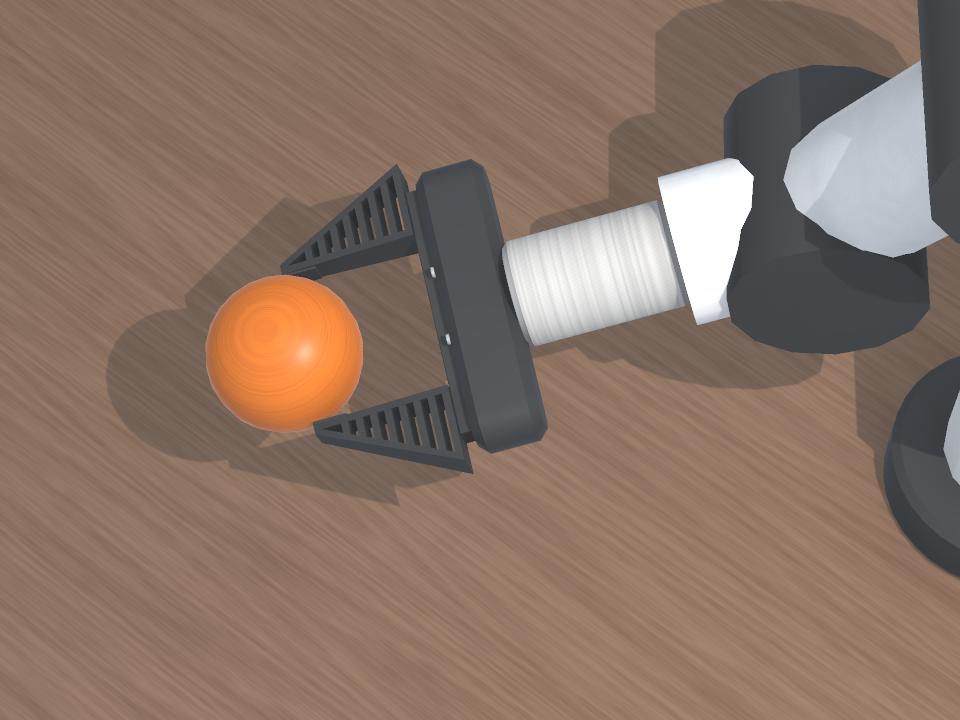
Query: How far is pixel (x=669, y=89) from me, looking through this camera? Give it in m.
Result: approximately 1.53 m
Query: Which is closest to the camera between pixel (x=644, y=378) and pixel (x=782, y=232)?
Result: pixel (x=782, y=232)
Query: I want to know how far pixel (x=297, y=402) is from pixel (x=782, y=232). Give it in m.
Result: approximately 0.23 m
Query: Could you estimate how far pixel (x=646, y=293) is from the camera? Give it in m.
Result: approximately 1.28 m
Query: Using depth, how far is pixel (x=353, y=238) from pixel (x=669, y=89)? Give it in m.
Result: approximately 0.28 m
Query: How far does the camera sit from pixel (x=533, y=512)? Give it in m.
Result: approximately 1.40 m
